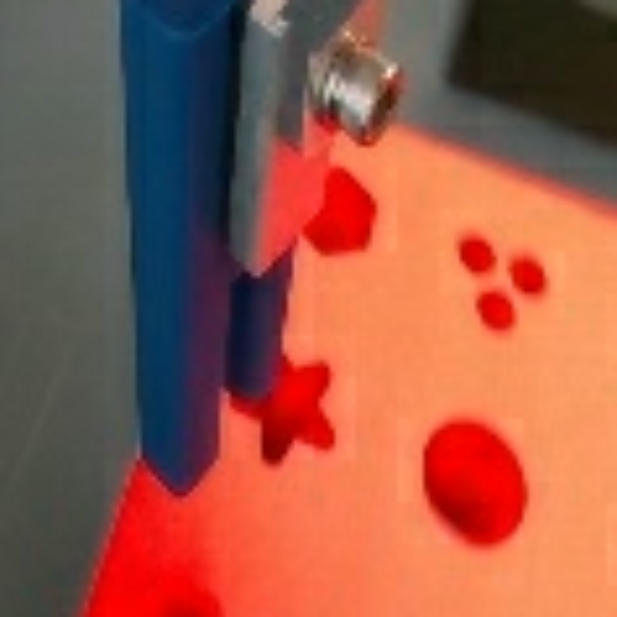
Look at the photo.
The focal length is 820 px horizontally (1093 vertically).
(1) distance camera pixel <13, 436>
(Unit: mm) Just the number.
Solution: 312
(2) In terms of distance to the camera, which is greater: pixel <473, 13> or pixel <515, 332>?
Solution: pixel <473, 13>
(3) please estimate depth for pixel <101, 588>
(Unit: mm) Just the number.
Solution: 244
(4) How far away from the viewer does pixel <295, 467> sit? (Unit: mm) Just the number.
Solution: 275
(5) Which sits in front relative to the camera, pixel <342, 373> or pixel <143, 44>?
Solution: pixel <143, 44>
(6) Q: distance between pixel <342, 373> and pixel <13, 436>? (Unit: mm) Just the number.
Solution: 131
